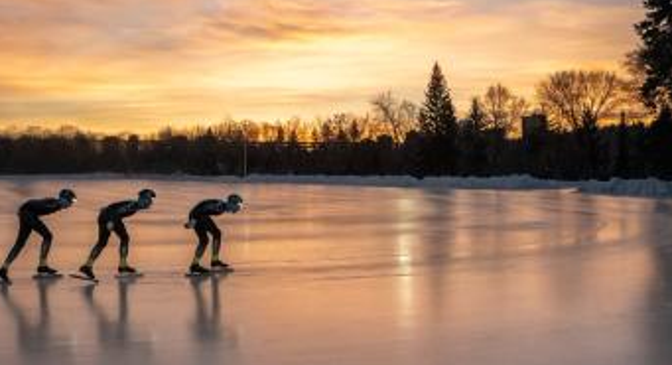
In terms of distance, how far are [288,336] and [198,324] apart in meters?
1.08

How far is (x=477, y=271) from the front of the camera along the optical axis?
46.3 ft

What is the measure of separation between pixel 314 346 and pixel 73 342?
2.06 meters

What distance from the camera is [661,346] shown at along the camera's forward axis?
26.9 ft

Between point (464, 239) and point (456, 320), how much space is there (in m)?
10.8

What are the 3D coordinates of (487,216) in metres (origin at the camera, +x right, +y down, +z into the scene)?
(4.58, 1.00, 29.36)

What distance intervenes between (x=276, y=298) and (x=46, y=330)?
3.01 metres

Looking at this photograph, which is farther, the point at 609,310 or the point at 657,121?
the point at 657,121

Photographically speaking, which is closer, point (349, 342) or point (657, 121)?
point (349, 342)

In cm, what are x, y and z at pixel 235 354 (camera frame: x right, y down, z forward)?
(-81, 137, 778)

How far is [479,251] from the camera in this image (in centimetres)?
1741

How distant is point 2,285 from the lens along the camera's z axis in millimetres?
12247

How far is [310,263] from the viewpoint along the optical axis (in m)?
15.3

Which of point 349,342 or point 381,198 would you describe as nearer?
point 349,342

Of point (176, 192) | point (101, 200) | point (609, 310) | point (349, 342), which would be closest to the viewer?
point (349, 342)

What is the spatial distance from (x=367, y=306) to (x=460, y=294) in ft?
4.90

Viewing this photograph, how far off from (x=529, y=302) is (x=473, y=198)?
3412 cm

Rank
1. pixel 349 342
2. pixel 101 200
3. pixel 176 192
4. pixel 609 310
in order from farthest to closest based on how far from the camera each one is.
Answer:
pixel 176 192, pixel 101 200, pixel 609 310, pixel 349 342

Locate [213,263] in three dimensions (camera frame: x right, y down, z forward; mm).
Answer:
(-1767, 1165, 13960)

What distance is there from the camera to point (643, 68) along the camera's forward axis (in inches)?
2367

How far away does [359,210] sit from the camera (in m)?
33.5

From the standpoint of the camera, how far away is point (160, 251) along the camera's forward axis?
17.0 metres

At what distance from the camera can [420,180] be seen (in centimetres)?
7234
